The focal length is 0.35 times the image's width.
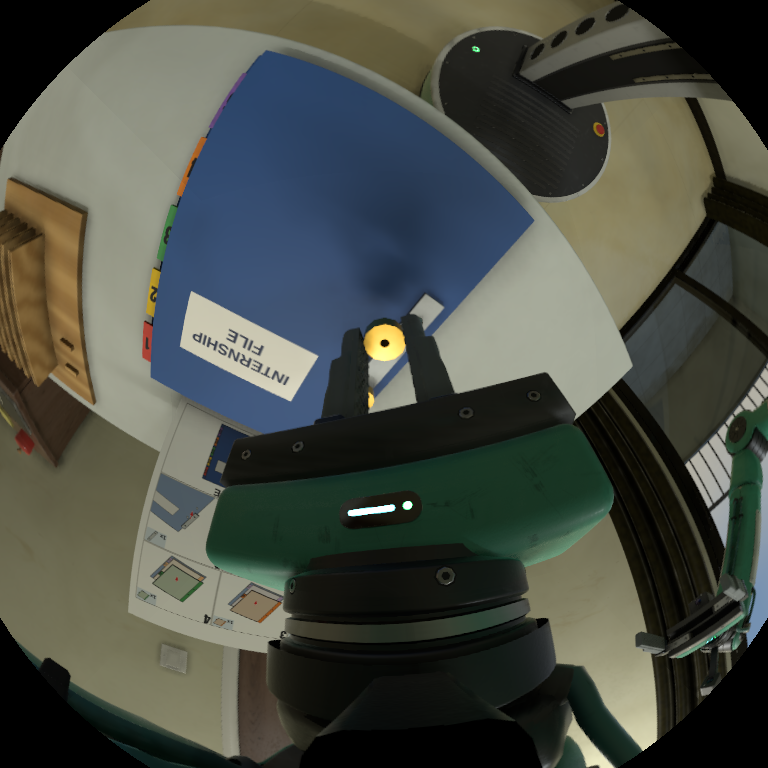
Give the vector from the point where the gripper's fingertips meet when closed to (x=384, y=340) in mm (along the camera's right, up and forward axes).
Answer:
(0, -3, 3)

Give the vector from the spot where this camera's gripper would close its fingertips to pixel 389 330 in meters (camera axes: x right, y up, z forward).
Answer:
(0.003, 0.001, -0.010)

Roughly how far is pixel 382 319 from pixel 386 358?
24mm

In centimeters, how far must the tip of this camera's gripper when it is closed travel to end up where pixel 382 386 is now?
8.1

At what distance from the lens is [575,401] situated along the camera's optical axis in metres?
0.297

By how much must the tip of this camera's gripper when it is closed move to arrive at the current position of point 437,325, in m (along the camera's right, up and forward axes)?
(0.041, 0.015, 0.038)

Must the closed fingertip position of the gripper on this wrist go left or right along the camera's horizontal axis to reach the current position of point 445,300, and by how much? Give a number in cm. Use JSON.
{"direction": "right", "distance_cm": 4.5}

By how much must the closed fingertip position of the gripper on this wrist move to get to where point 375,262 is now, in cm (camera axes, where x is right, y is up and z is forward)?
(-0.6, 5.1, 0.5)

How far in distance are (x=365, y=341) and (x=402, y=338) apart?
22mm

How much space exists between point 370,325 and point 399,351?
0.076 ft

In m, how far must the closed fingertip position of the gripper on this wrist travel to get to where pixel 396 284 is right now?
0.043

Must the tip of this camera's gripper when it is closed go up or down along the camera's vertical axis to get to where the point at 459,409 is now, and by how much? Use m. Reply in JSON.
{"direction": "down", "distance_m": 0.037}

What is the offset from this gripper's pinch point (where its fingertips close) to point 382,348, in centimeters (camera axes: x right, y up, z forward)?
(-0.1, -0.8, -0.3)

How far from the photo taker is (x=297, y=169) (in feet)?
0.403

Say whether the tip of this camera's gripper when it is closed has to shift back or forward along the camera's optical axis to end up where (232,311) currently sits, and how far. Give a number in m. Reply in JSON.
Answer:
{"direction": "forward", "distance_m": 0.020}

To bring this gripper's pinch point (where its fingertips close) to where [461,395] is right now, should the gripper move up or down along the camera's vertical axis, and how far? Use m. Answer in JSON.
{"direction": "down", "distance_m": 0.033}

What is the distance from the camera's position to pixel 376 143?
0.116 m

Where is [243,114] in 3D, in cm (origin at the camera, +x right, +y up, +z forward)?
(-8.7, 16.7, 9.1)

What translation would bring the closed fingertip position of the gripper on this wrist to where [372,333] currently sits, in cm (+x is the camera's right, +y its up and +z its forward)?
(-0.6, -0.1, -0.9)

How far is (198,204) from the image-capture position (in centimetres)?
12.6
